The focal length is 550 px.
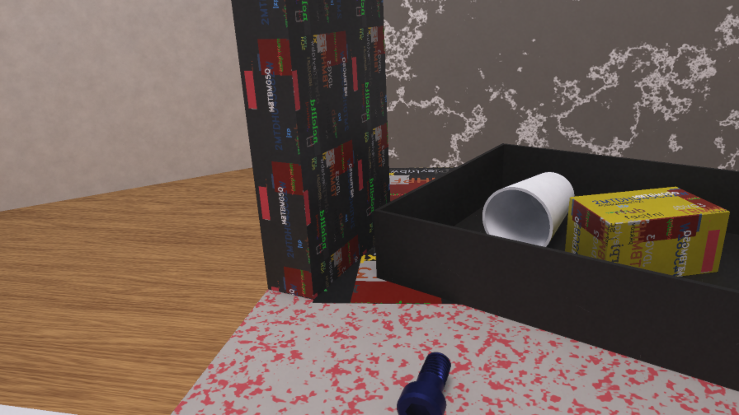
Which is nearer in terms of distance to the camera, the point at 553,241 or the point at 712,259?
the point at 712,259

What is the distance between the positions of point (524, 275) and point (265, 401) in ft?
0.757

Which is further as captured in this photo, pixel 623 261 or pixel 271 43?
pixel 623 261

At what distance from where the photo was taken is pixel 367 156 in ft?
1.955

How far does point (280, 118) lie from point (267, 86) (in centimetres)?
3.0

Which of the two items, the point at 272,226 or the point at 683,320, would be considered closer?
the point at 683,320

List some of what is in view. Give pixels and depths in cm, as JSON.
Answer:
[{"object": "bolt", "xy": [426, 389], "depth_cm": 35.7}, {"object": "cup", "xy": [526, 211], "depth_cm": 65.5}, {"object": "box", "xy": [649, 230], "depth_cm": 50.8}]

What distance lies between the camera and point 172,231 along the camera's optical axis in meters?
2.320

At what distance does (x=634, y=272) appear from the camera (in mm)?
402

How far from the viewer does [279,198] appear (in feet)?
1.660

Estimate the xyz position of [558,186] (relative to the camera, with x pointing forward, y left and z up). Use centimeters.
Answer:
(60.7, -21.0, 2.3)

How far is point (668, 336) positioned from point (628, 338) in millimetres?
28

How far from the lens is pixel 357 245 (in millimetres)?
600

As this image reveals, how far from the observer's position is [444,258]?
50.5cm

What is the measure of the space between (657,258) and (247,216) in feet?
6.851

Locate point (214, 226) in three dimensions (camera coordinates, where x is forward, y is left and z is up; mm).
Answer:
(2359, 667, -80)

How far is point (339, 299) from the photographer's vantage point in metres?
0.529

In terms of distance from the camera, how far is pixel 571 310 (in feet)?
1.451
